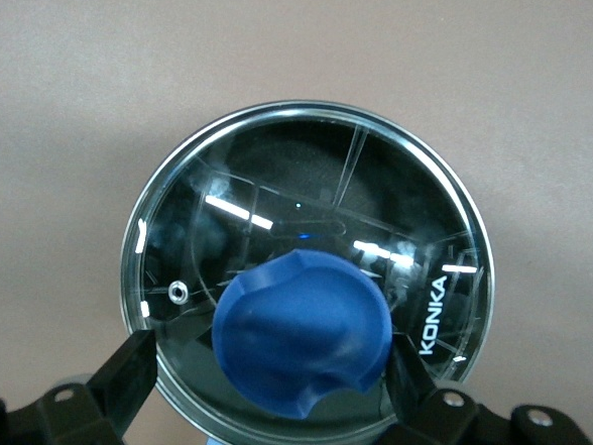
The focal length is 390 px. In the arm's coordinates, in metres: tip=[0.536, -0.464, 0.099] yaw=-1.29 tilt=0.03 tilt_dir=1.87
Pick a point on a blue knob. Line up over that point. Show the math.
Blue knob: at (304, 326)
Going straight down, the gripper lands at: (272, 355)
Error right in the picture ~ 0.014 m
Error up in the picture ~ 0.025 m
Picture right, in the arm's axes = (cos(yaw), sin(yaw)) = (cos(-1.29), sin(-1.29)) = (0.277, -0.961)
Picture up, in the arm's axes = (-sin(yaw), cos(yaw)) = (0.961, 0.277)
Move = error right * picture right + error up * picture up = 0.014 * (0.277, -0.961) + 0.025 * (0.961, 0.277) = (0.028, -0.007) m
New position = tip + move = (0.536, -0.464) + (0.028, -0.007) = (0.564, -0.471) m
Distance to move = sqrt(0.028**2 + (-0.007)**2) = 0.029 m
Lined up to begin with (within 0.02 m)? 0.029 >= 0.02, so no
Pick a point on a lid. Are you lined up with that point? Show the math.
Lid: at (280, 178)
Going straight down, the gripper lands at: (272, 355)
Error right in the picture ~ 0.004 m
Error up in the picture ~ 0.074 m
Picture right, in the arm's axes = (cos(yaw), sin(yaw)) = (cos(-1.29), sin(-1.29)) = (0.277, -0.961)
Picture up, in the arm's axes = (-sin(yaw), cos(yaw)) = (0.961, 0.277)
Move = error right * picture right + error up * picture up = 0.004 * (0.277, -0.961) + 0.074 * (0.961, 0.277) = (0.072, 0.017) m
New position = tip + move = (0.536, -0.464) + (0.072, 0.017) = (0.608, -0.447) m
Distance to move = sqrt(0.072**2 + 0.017**2) = 0.074 m
Lined up (within 0.02 m)? 0.074 >= 0.02, so no
